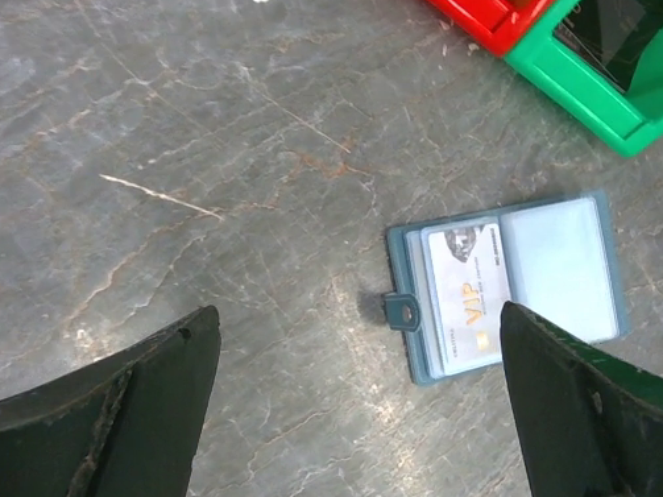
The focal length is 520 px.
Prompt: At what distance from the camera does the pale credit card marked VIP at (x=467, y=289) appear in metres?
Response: 0.332

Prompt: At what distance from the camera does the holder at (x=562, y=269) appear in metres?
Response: 0.328

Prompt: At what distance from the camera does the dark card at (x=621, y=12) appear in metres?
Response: 0.375

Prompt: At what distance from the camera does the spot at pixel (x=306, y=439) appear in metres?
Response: 0.311

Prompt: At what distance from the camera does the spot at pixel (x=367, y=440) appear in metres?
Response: 0.321

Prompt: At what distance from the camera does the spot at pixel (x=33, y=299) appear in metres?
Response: 0.278

